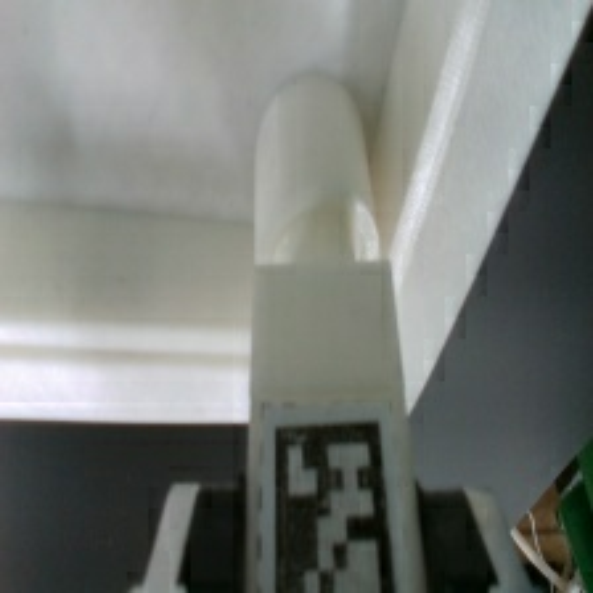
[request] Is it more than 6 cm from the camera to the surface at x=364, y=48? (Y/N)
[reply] Y.
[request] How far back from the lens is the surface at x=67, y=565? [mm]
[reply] Maybe 263 mm.
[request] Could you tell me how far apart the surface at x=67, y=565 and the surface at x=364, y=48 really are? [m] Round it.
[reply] Best guess: 0.26 m.
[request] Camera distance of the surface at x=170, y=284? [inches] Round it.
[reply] 5 in or so.
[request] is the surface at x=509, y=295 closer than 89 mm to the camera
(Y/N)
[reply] N.
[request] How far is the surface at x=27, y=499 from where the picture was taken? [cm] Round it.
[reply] Depth: 22 cm.
